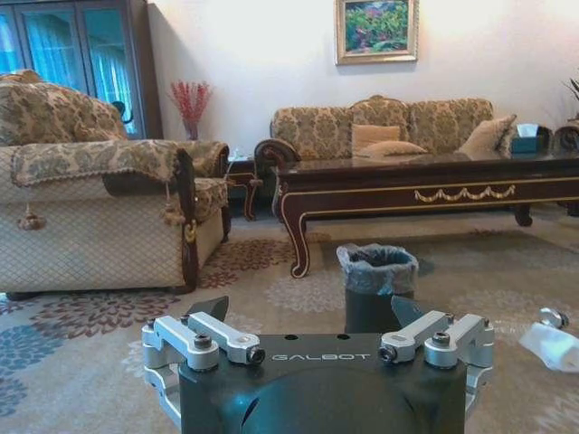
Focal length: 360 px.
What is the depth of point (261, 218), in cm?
311.5
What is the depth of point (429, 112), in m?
3.295
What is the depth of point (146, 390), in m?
0.943
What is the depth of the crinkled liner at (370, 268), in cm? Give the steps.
Physical size ≈ 22.4 cm
Edges: (342, 268), (418, 268)
Size in the image = 418 − 342 = 76 px
Distance from the camera = focal length × physical size ÷ size in the image = 360 × 22.4 ÷ 76 = 106.1 cm
